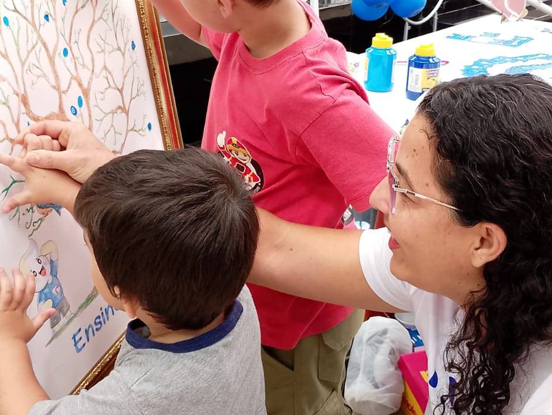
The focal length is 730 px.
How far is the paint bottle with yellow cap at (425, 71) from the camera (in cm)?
210.0
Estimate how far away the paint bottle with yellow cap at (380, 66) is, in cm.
217.4
